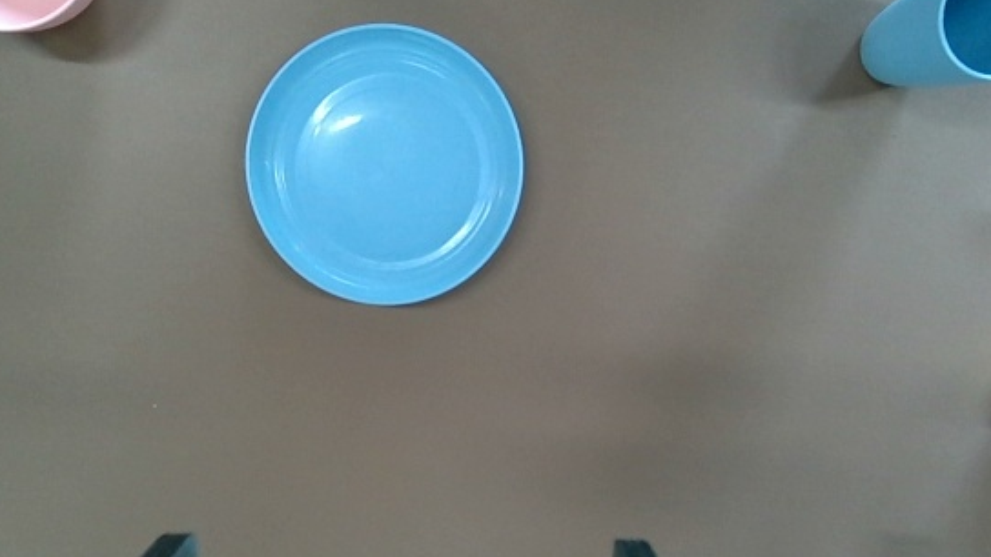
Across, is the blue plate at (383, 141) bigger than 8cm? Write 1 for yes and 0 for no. 1
